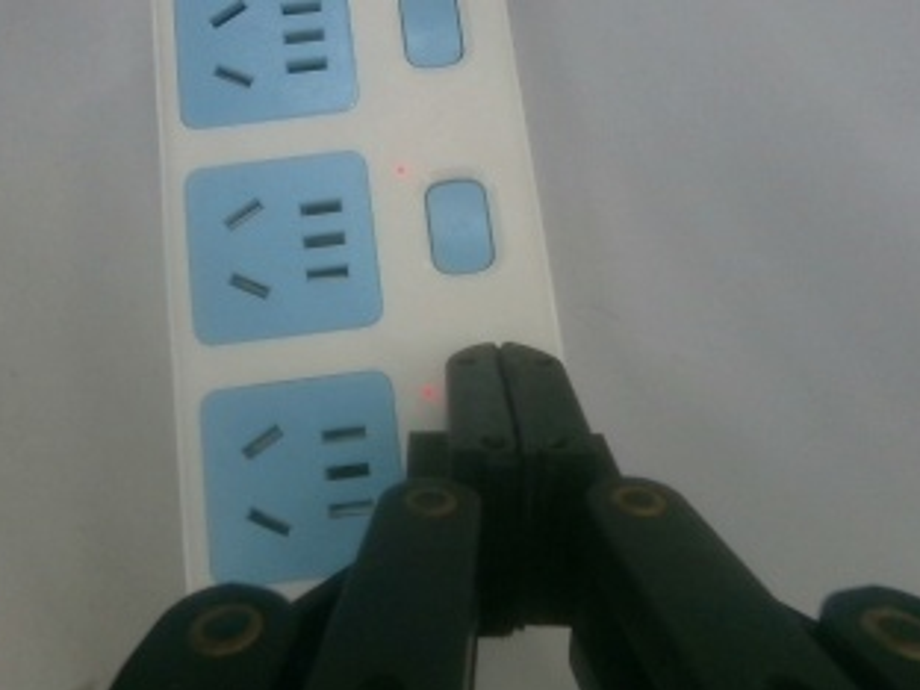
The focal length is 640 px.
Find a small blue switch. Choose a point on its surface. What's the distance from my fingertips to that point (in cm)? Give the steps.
Where the fingertips would meet: pixel (491, 391), depth ≈ 11.2 cm
Small blue switch: pixel (461, 225), depth ≈ 11.9 cm
Ahead = object depth - fingertip depth = 11.9 - 11.2 = 0.7 cm
Right of the fingertips ≈ -0.5 cm
Down from the fingertips ≈ -3.0 cm
Straight-line distance = sqrt(ahead^2 + right^2 + down^2) = sqrt(0.7^2 + (-0.5)^2 + (-3.0)^2) = 3.1 cm
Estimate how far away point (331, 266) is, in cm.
11.7
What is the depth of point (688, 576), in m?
0.06
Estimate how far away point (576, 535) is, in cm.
7.5
